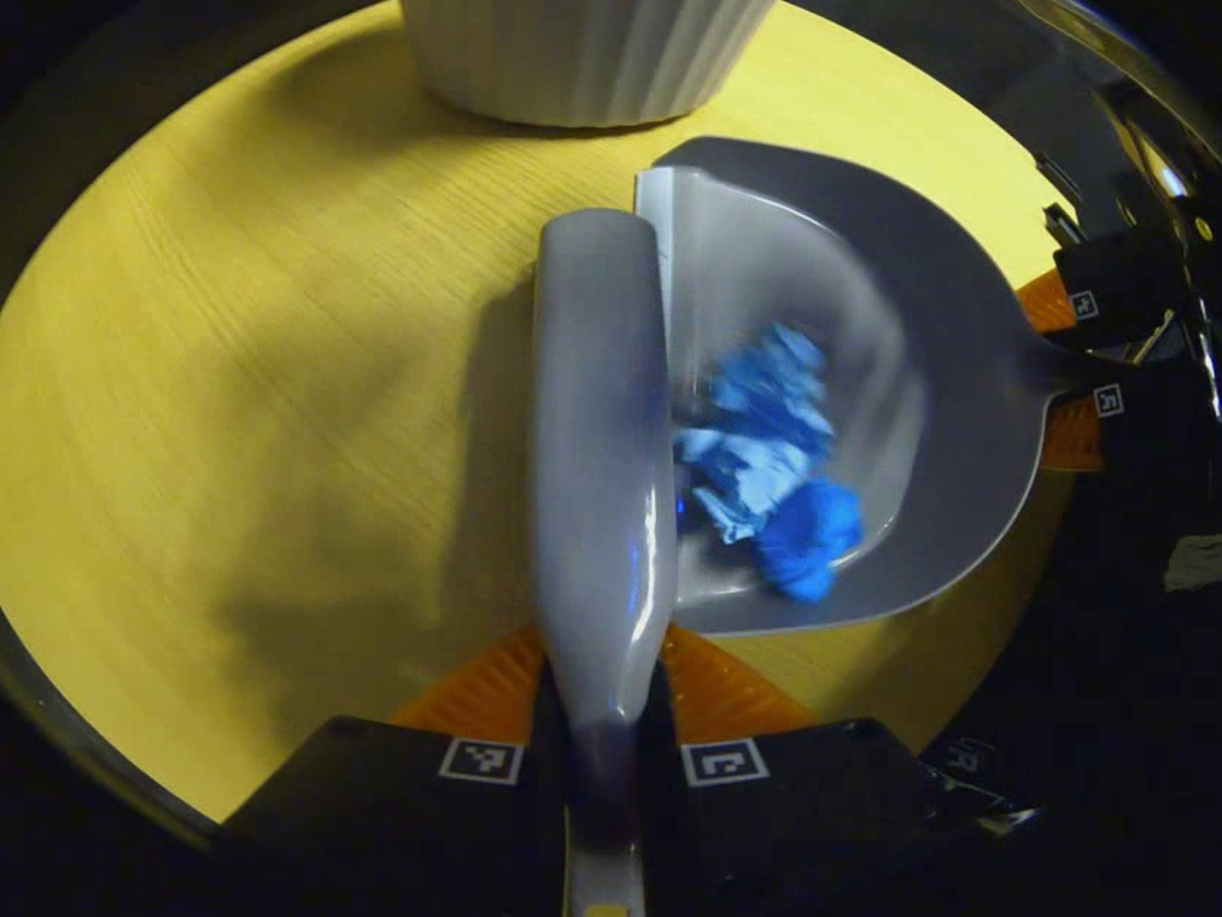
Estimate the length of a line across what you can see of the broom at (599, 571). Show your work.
Actual size ≈ 3.2 cm
Opposite edges: (532, 574), (671, 568)
Size in pixels = √((671 − 532)² + (574 − 568)²) = 139 px
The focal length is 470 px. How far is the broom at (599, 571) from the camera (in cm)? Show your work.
Distance = focal length × actual size ÷ size in pixels = 470 × 3.2 ÷ 139 = 10.8 cm
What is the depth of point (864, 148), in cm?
20.0
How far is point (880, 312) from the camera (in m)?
0.173
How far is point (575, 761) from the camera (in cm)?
8.1
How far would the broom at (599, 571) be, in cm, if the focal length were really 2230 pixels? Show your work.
Distance = focal length × actual size ÷ size in pixels = 2230 × 3.2 ÷ 139 = 51.3 cm
